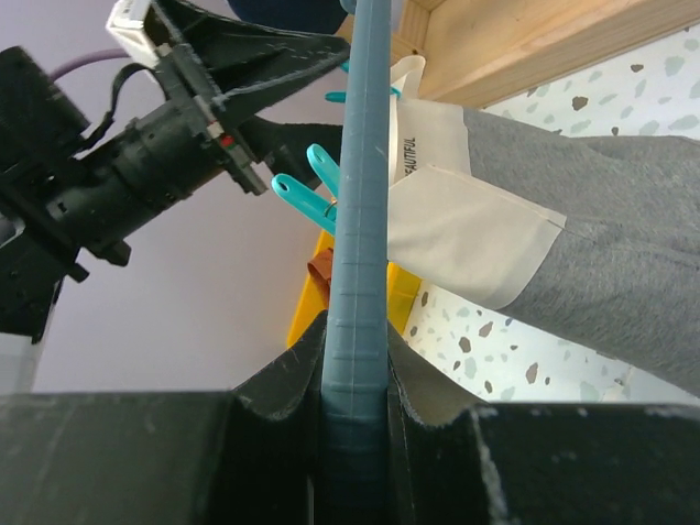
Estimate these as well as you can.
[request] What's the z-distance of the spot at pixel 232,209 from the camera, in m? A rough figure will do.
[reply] Its depth is about 0.72 m.
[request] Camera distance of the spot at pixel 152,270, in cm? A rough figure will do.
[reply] 66 cm or so.
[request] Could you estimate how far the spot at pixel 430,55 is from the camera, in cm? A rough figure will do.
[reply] Close to 70 cm.
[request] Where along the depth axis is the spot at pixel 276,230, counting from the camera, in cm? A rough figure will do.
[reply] Approximately 75 cm.
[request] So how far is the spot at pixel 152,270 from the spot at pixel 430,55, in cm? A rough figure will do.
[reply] Straight line: 55 cm.
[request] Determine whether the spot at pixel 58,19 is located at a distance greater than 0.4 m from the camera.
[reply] Yes
